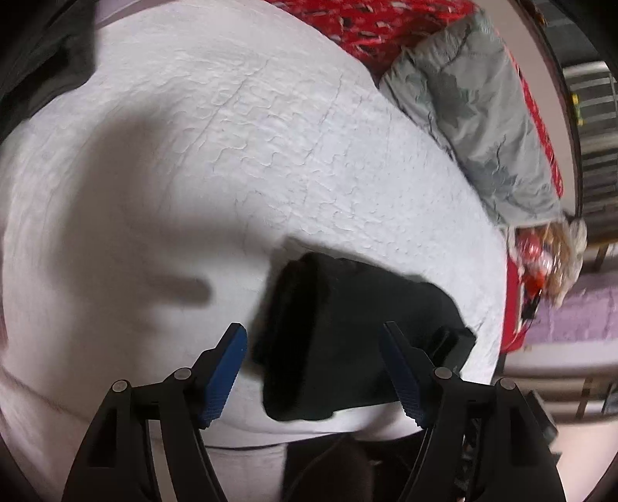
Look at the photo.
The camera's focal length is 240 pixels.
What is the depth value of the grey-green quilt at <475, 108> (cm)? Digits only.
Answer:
29.7
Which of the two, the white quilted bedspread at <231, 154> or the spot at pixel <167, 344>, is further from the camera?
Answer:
white quilted bedspread at <231, 154>
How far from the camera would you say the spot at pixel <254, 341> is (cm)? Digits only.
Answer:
21.7
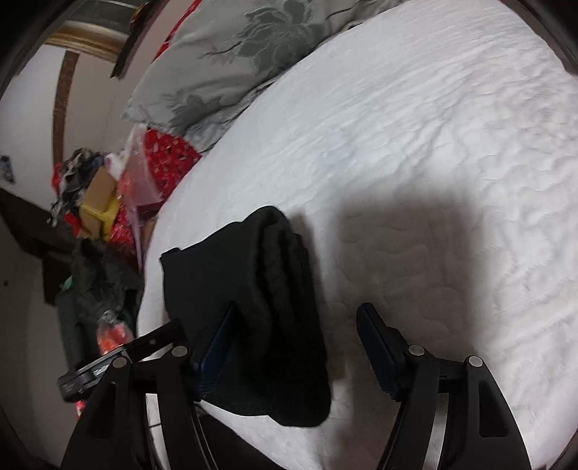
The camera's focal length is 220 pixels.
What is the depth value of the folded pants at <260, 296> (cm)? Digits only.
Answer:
11.6
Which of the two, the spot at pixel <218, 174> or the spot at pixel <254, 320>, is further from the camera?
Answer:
spot at pixel <218, 174>
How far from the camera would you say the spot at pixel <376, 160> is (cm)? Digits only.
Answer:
13.5
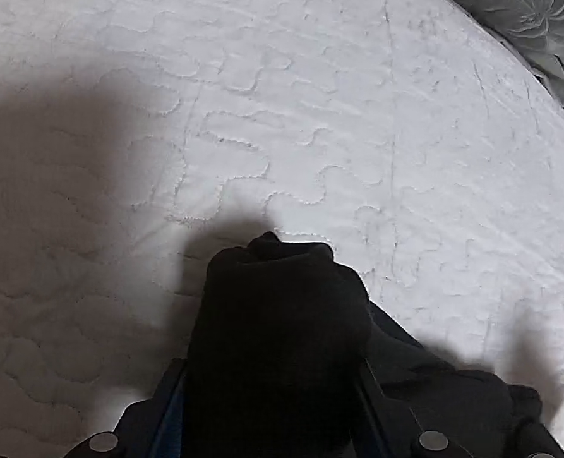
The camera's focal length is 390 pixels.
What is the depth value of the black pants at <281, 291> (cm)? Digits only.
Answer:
11.6
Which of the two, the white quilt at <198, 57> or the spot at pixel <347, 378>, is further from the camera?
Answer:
white quilt at <198, 57>
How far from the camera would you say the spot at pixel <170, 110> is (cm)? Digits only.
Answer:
16.0
